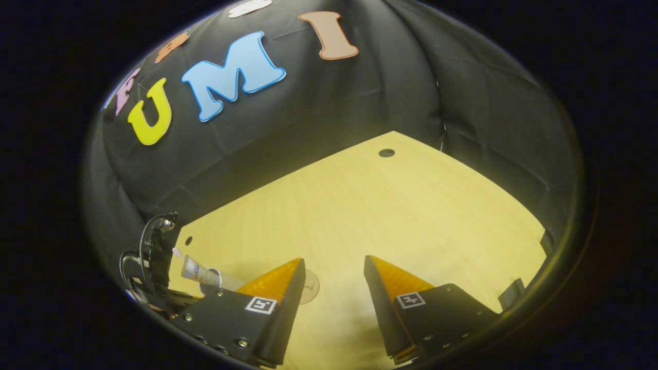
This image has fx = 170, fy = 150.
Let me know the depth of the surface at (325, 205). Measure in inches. 16.5 in.
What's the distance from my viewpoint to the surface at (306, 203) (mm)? 454 mm.
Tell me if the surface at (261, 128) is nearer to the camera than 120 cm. Yes.
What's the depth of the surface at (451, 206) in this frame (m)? 0.275 m.
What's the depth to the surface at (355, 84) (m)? 0.435 m.
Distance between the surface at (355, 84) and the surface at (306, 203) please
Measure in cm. 47.7 cm.
